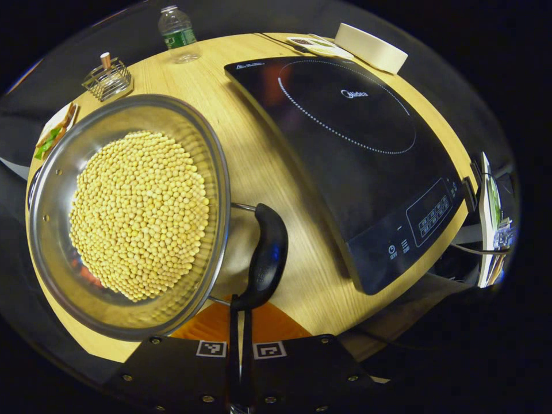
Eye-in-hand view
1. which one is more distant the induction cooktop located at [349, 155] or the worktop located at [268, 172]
the worktop
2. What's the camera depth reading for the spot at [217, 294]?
5.9 inches
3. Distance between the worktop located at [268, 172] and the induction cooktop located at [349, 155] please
3.1 inches
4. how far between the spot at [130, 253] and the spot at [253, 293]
5.3 inches
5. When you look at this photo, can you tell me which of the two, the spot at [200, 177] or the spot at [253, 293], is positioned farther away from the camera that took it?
the spot at [200, 177]
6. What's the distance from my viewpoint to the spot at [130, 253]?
5.4 inches
